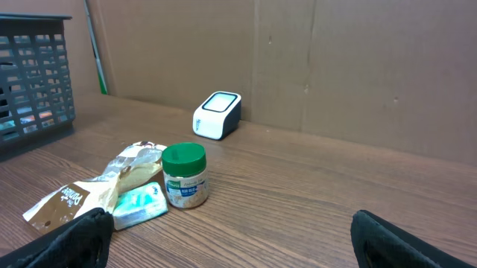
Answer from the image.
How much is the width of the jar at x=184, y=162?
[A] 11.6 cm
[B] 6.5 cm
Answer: B
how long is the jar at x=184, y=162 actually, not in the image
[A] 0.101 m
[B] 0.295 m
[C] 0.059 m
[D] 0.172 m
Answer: A
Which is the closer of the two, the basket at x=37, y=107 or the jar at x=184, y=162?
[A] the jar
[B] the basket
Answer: A
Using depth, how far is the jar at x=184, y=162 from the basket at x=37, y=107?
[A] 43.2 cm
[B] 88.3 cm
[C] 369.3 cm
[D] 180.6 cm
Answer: A
